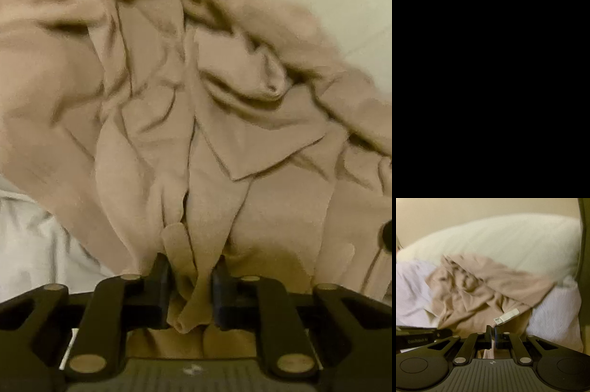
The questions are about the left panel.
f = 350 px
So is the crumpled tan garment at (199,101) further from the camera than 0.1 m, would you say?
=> Yes
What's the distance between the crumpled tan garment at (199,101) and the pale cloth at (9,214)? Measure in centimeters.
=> 14.2 cm
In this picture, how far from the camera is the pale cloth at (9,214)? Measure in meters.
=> 0.205 m
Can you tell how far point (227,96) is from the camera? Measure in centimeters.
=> 21.6 cm
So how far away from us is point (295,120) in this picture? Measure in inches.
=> 8.9 in
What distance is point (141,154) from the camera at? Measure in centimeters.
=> 22.6 cm
